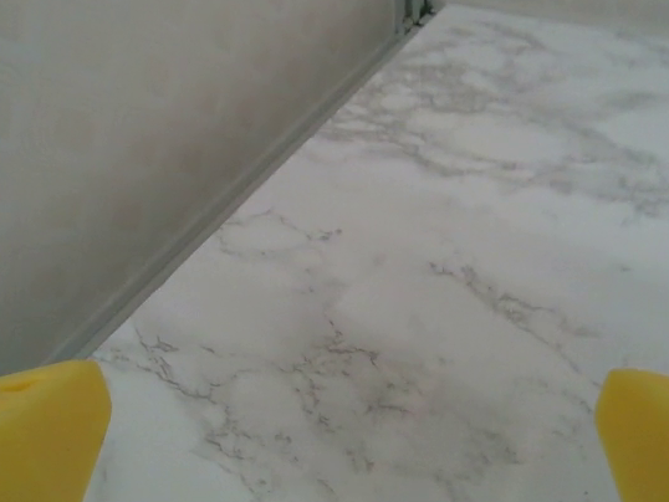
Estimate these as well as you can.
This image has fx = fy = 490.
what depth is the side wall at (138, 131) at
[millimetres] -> 328 mm from the camera.
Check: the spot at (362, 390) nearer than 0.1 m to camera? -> nope
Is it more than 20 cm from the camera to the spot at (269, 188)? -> yep
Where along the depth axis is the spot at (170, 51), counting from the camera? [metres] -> Its depth is about 0.325 m.
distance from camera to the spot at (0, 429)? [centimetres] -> I'd say 7.0 cm.
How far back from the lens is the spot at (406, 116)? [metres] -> It's roughly 0.392 m from the lens.
